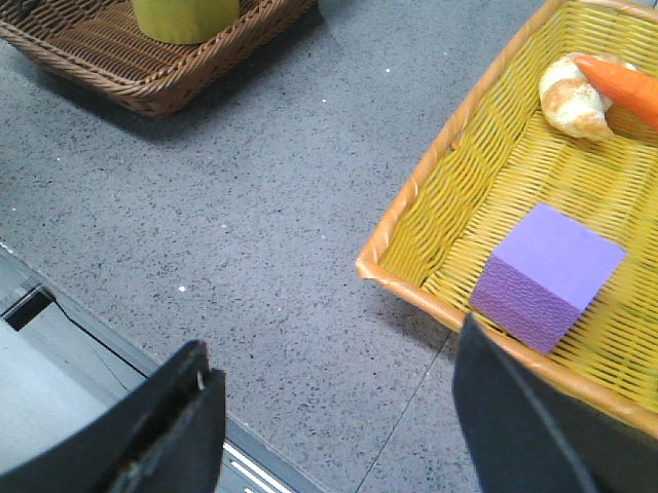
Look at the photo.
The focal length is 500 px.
Would the carrot survive a crop that discards everything to the left of the gripper? -> yes
Which way does the carrot travel if it's shoved outward, away from the photo's middle, right or left? -> right
Would turning the camera left swing it toward or away from the purple block located at (547, 271)? -> away from
